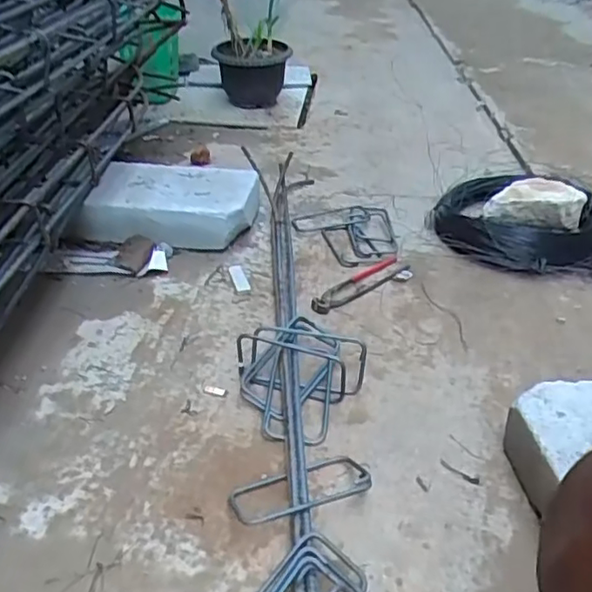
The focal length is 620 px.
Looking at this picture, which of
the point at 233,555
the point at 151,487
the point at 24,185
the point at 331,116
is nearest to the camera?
the point at 233,555

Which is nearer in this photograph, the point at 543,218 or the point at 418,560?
the point at 418,560

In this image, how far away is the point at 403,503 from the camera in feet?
2.154

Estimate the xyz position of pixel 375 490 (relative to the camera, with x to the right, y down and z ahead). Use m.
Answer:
(0.086, 0.209, 0.667)

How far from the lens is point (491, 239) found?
3.393ft

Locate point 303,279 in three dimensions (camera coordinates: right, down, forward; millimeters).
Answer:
(12, -26, 997)

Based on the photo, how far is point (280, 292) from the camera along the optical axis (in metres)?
0.944

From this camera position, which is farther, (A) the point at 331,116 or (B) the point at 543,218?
(A) the point at 331,116

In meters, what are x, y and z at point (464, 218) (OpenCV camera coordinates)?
(0.296, -0.137, 1.090)

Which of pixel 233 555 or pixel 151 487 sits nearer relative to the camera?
pixel 233 555

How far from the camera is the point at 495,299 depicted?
0.962 m

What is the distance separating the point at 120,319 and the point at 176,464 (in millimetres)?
288

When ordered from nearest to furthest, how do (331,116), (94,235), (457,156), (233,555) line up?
1. (233,555)
2. (94,235)
3. (457,156)
4. (331,116)

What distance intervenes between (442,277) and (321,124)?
0.760 m

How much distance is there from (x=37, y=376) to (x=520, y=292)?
0.714 metres

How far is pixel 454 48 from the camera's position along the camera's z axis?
2272 millimetres

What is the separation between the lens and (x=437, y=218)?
1.142 m

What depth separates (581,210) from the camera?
109.3 centimetres

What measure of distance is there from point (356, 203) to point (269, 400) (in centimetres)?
56.8

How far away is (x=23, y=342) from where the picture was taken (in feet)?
2.810

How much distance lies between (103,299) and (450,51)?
71.19 inches

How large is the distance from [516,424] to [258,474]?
11.31 inches

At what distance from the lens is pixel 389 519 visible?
0.641m
